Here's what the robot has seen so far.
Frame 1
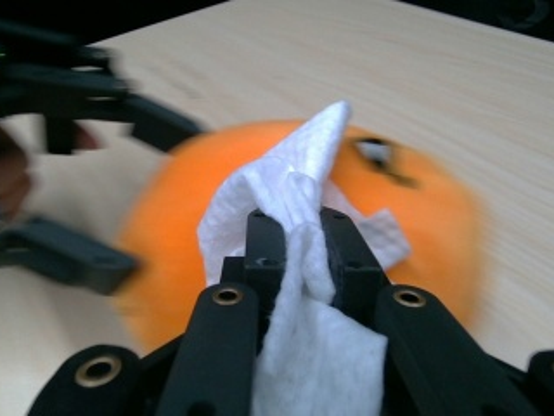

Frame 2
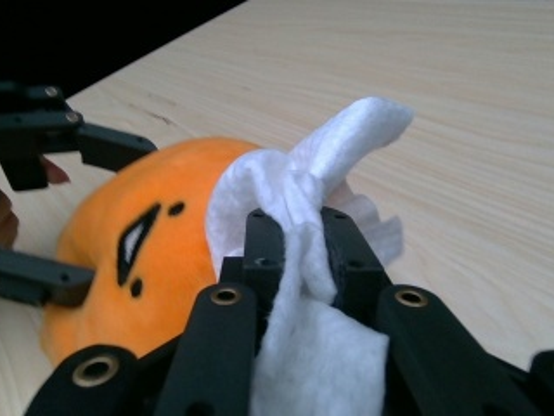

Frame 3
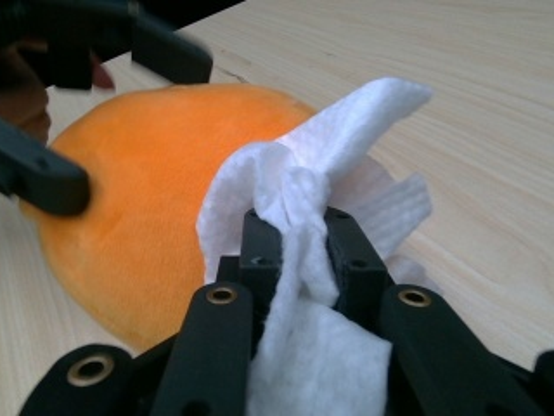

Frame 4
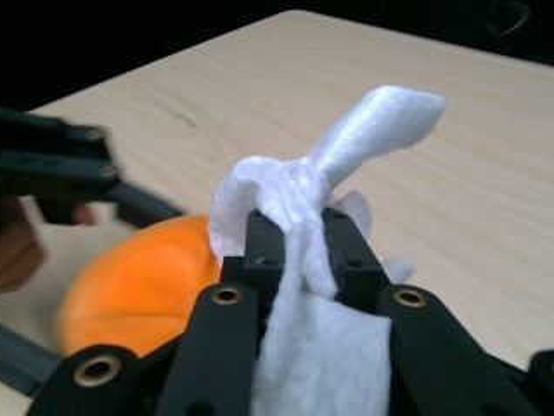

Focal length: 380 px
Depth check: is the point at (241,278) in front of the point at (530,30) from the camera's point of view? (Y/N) Y.
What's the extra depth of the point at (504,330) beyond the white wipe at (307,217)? 12.2 centimeters.
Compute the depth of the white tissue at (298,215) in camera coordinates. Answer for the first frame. 9.6 centimeters.
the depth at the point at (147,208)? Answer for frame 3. 12.3 centimeters.
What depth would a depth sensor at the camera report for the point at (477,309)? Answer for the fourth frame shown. 22.5 centimeters.
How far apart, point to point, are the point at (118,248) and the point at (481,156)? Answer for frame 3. 20.8 centimeters.
